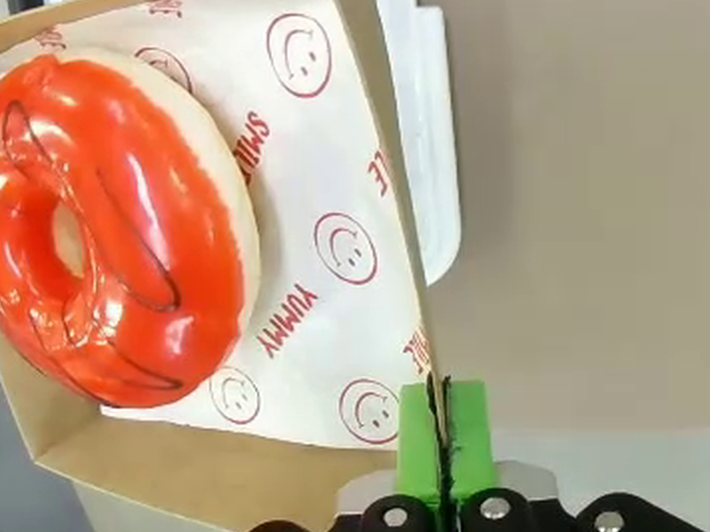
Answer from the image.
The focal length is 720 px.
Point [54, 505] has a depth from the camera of 224.8 cm.
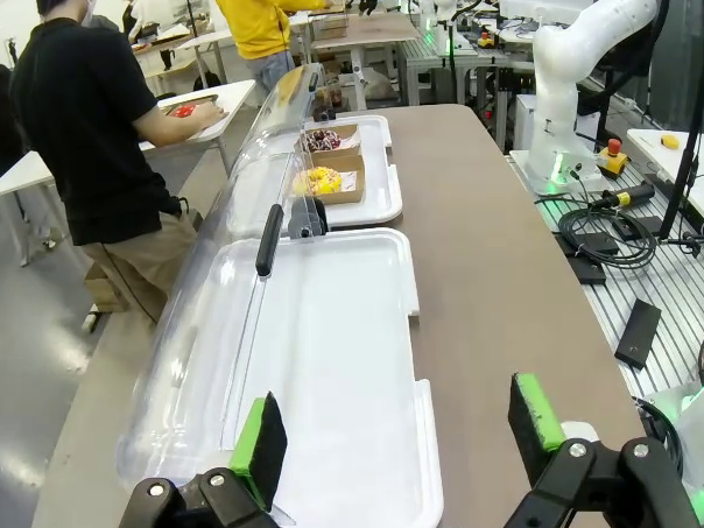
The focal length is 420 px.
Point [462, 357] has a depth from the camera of 48.6 cm.
